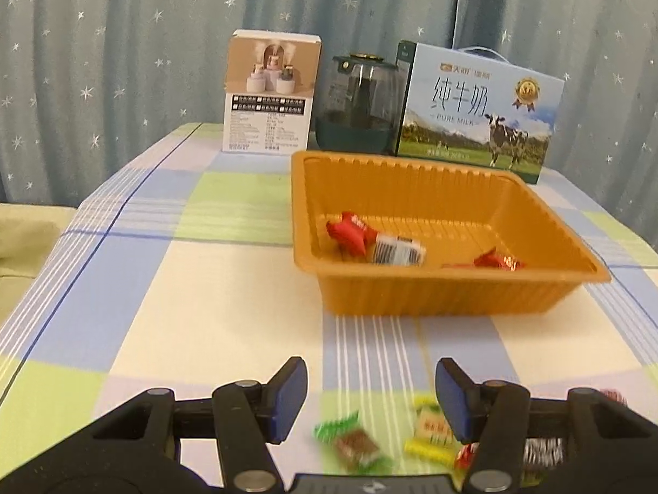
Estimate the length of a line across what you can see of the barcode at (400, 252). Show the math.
True span ≈ 5.0 cm
Edge pixels: (374, 247), (424, 258)
Apparent span = √((424 - 374)² + (258 - 247)²) = 51 px
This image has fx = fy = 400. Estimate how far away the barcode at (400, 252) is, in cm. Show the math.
Distance from the camera = focal length · true span / apparent span = 400 · 5.0 / 51 = 39.2 cm
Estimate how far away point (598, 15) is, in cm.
69.3
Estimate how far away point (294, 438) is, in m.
0.22
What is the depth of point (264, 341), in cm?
28.1
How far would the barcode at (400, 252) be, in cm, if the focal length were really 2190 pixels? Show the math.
Distance from the camera = focal length · true span / apparent span = 2190 · 5.0 / 51 = 214.7 cm
